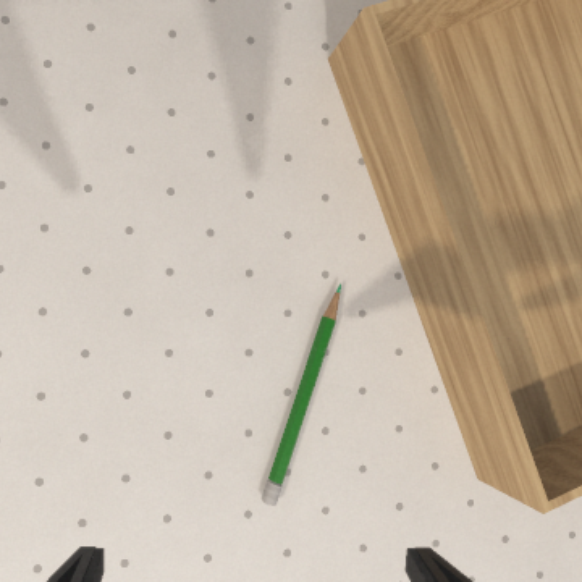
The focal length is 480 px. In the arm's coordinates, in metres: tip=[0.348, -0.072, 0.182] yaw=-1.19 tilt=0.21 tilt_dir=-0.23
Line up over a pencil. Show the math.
Pencil: pixel (301, 403)
Going straight down, the gripper lands at: (203, 430)
Error right in the picture ≈ 0.045 m
Error up in the picture ≈ 0.013 m
Picture right, in the arm's axes = (cos(yaw), sin(yaw)) = (cos(-1.19), sin(-1.19)) = (0.372, -0.928)
Picture up, in the arm's axes = (-sin(yaw), cos(yaw)) = (0.928, 0.372)
Move = error right × picture right + error up × picture up = 0.045 × (0.372, -0.928) + 0.013 × (0.928, 0.372) = (0.029, -0.037) m
Goal = tip + move = (0.348, -0.072) + (0.029, -0.037) = (0.377, -0.109) m
Length of the move = √(0.029² + (-0.037)²) = 0.047 m
Lined up before the move (within 0.02 m)? 0.047 ≥ 0.02, so no
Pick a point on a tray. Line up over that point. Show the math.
Tray: pixel (560, 220)
Going straight down, the gripper lands at: (203, 430)
Error right in the picture ≈ 0.185 m
Error up in the picture ≈ 0.105 m
Picture right, in the arm's axes = (cos(yaw), sin(yaw)) = (cos(-1.19), sin(-1.19)) = (0.372, -0.928)
Picture up, in the arm's axes = (-sin(yaw), cos(yaw)) = (0.928, 0.372)
Move = error right × picture right + error up × picture up = 0.185 × (0.372, -0.928) + 0.105 × (0.928, 0.372) = (0.166, -0.133) m
Goal = tip + move = (0.348, -0.072) + (0.166, -0.133) = (0.514, -0.205) m
Length of the move = √(0.166² + (-0.133)²) = 0.213 m
Lined up before the move (within 0.02 m)? 0.213 ≥ 0.02, so no
